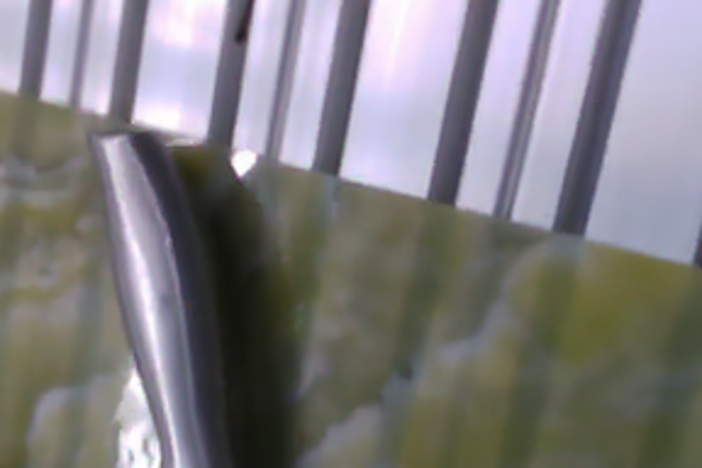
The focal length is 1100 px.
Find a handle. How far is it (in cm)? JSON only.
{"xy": [154, 235], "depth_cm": 33.3}
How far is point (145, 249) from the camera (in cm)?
33.4
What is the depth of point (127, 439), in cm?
37.6
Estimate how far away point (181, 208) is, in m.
0.334
